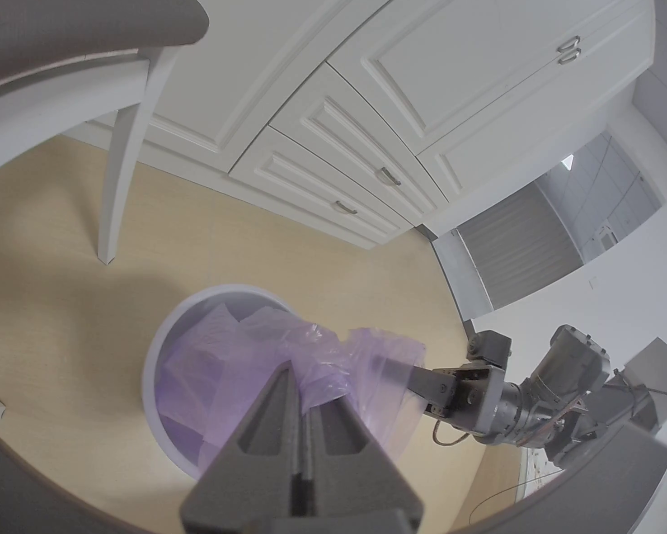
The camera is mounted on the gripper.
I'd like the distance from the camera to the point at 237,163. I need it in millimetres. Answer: 520 mm
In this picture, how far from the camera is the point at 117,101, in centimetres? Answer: 10.1 cm
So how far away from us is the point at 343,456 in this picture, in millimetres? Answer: 49 mm
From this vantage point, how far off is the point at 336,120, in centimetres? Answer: 47.9 cm
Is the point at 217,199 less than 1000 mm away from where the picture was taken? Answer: yes
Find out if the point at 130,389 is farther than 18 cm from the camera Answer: yes
